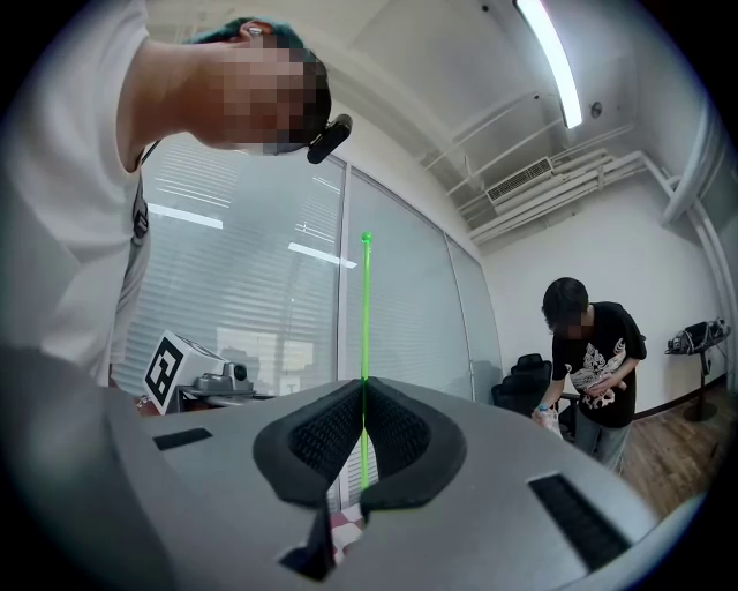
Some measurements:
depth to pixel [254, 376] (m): 0.420
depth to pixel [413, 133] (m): 1.643
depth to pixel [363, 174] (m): 1.078
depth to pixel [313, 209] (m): 0.734
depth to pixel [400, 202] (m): 1.272
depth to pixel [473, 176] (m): 1.670
